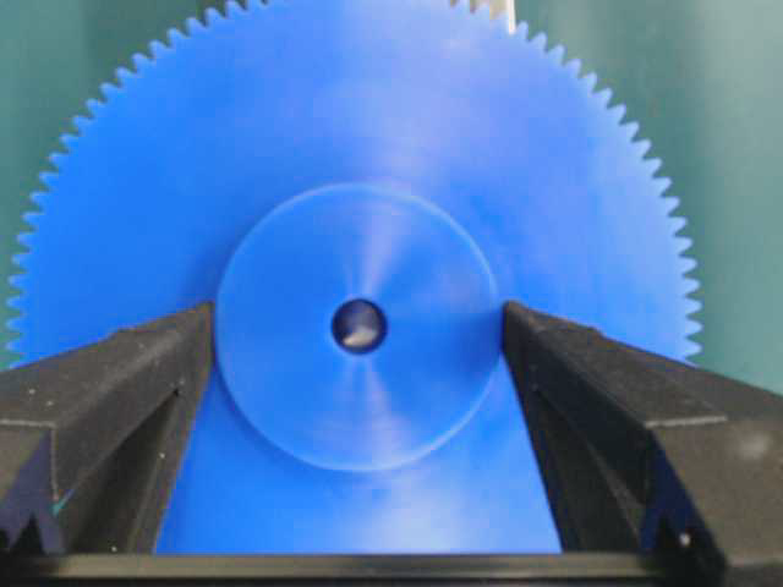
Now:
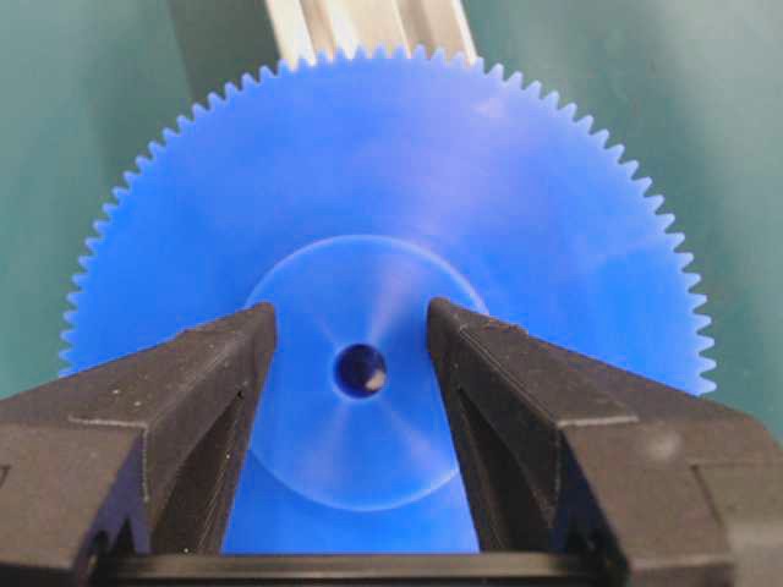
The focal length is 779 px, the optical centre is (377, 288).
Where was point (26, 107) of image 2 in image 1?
[35, 51]
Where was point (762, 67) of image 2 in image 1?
[759, 189]
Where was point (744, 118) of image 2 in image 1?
[734, 231]
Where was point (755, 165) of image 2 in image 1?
[735, 277]
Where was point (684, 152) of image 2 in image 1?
hidden
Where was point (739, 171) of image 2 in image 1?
[720, 279]
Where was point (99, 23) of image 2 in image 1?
out of view
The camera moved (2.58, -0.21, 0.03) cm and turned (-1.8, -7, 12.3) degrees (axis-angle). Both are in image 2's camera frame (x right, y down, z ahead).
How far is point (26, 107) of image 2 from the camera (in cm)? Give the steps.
Match in image 1: (35, 51)
Lens distortion: small
With the camera's turn undone = (35, 51) rotated by (1.8, 7, -12.3) degrees = (98, 102)
Disparity in x = 98 - 26 = 72 px
Pixels from centre = 98 - 377 = -279 px
Depth = (focal length * move right - pixels from centre * move ahead) / disparity = (779 * 2.58 - (-279) * 0.03) / 72 = (2009.82 - (-8.37)) / 72 = 2018.19 / 72 = 28.0 cm
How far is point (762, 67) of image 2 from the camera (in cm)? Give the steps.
Match in image 1: (759, 189)
Lens distortion: small
With the camera's turn undone = (759, 189) rotated by (1.8, 7, -12.3) degrees = (852, 60)
Disparity in x = 852 - 762 = 90 px
Pixels from centre = 852 - 377 = 475 px
Depth = (focal length * move right - pixels from centre * move ahead) / disparity = (779 * 2.58 - 475 * 0.03) / 90 = (2009.82 - 14.25) / 90 = 1995.57 / 90 = 22.2 cm
